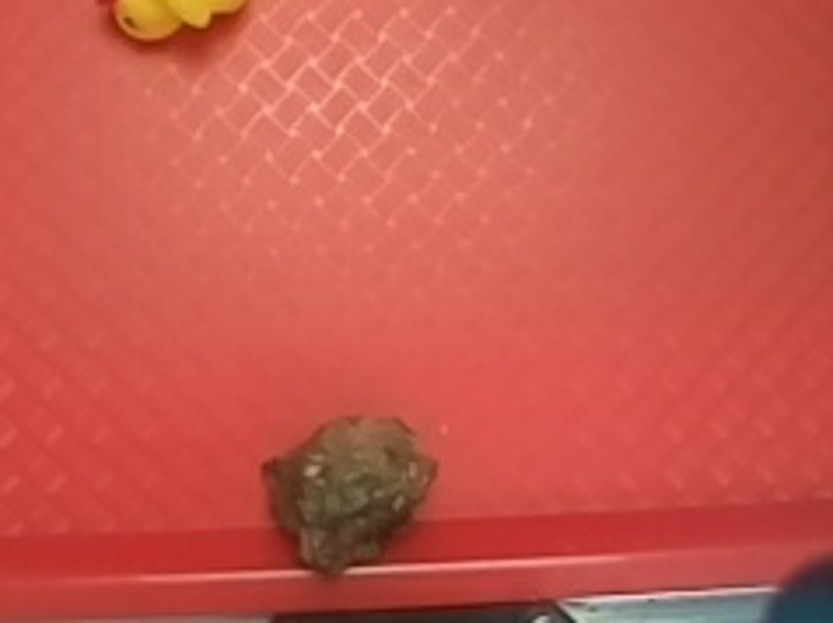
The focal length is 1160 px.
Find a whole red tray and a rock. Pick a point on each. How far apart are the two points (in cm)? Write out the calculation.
Whole red tray: pixel (327, 579), depth ≈ 26.3 cm
Rock: pixel (348, 491), depth ≈ 25.1 cm
Difference across the image ≈ 2.2 cm
Depth difference = 26.3 − 25.1 = 1.2 cm
Distance = √(difference across the image² + depth difference²) = √(2.2² + 1.2²) = 2.5 cm
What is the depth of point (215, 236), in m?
0.280
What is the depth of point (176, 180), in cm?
28.0
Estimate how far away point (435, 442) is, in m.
0.280
